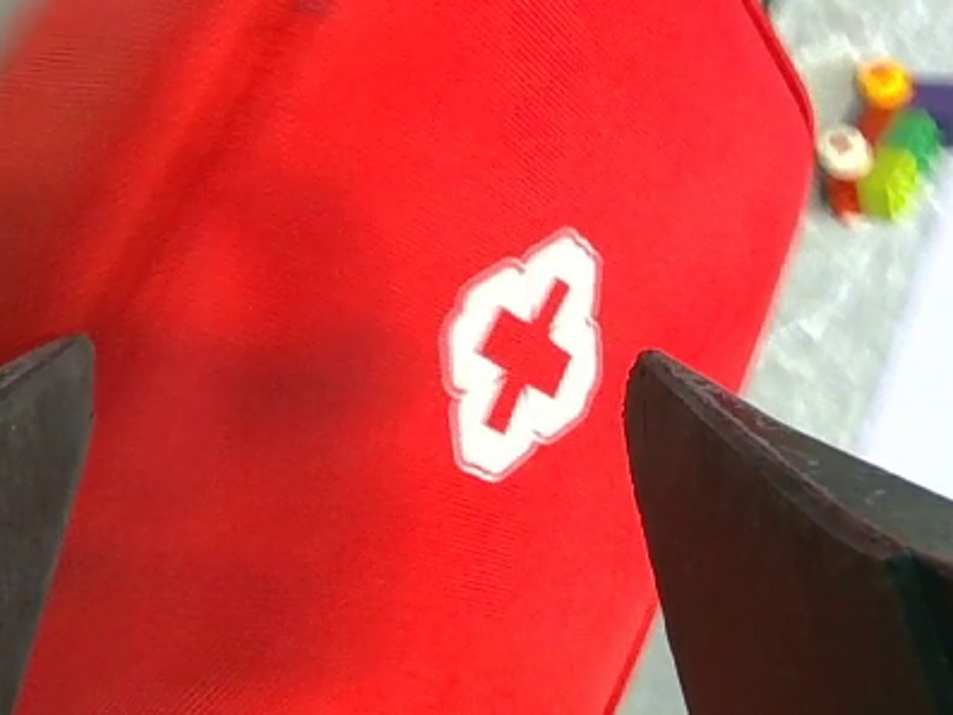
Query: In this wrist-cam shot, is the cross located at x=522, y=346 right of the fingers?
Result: yes
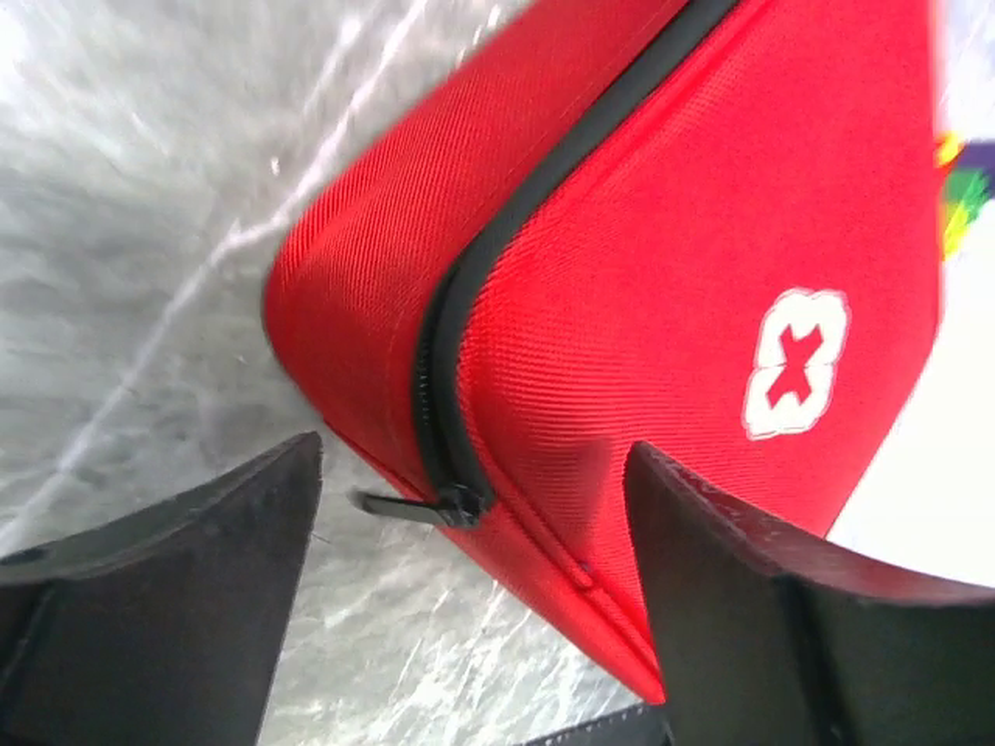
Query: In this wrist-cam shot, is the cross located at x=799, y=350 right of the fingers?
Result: yes
